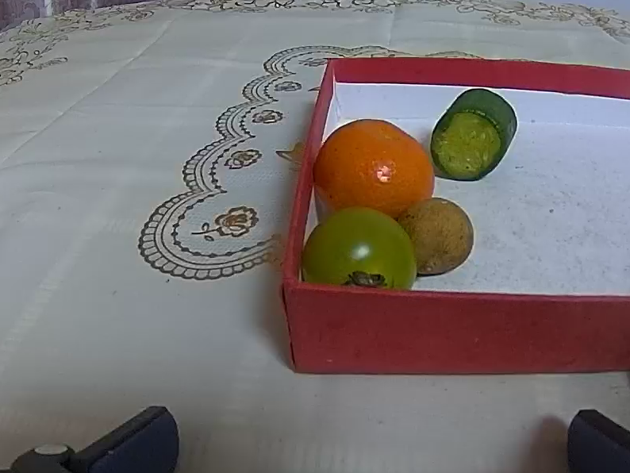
Q: To get the green cut fruit at (x=471, y=136) more centred, should the arm rotate the camera a bit right?
A: Yes.
Q: Within the frame, could more equal-width items be lined up side by side to the left of the green cut fruit at (x=471, y=136) than to its right?
A: Yes.
